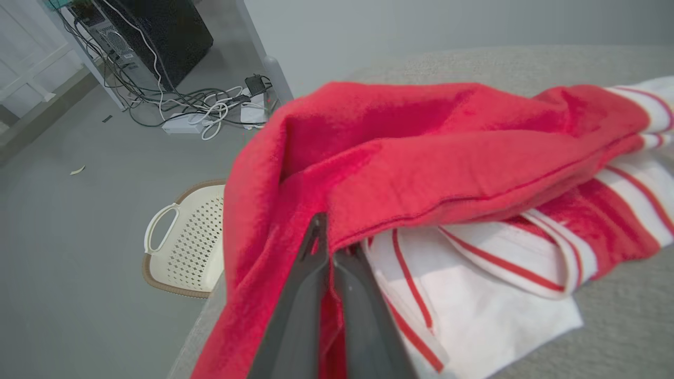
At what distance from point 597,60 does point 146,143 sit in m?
1.248

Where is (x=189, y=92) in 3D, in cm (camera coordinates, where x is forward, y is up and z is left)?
(113.7, 49.1, 66.0)

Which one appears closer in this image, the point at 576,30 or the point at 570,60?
the point at 570,60

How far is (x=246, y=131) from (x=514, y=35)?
793mm

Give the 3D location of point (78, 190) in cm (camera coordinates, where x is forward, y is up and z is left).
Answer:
(90.8, 4.0, 95.2)

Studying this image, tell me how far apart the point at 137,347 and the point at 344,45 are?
786 millimetres

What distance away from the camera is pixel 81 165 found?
100.3cm

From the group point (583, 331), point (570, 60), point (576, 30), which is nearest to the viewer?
point (583, 331)

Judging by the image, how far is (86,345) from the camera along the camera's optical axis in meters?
0.560

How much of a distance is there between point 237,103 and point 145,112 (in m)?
0.472

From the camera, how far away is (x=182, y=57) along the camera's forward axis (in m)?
1.146

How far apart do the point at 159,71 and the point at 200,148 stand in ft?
1.468

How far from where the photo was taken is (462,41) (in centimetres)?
46.7

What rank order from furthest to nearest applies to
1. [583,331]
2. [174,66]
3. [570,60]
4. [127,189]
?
[174,66] > [127,189] > [570,60] > [583,331]

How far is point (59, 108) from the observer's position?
1.300 metres

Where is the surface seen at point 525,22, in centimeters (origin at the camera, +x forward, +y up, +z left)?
(41.1, 29.9, -31.5)

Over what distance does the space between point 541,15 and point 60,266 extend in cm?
128.8

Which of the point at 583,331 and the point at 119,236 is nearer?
the point at 583,331

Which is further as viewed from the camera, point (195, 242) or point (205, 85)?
point (205, 85)

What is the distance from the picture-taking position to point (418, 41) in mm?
494

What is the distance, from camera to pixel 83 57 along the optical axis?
933 mm

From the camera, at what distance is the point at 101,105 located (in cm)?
128.9

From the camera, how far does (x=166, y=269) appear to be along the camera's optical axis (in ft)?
1.696
